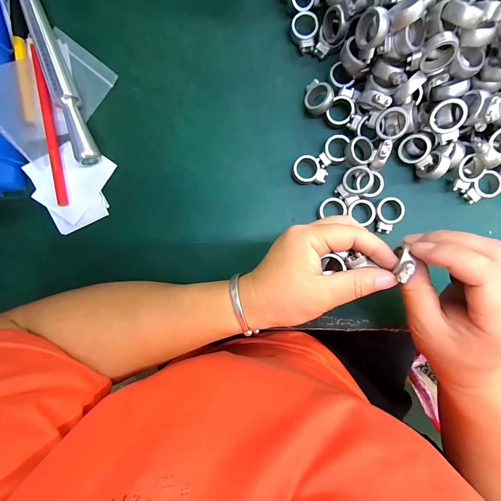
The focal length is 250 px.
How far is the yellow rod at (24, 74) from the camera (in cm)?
24.5
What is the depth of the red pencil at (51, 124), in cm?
24.7
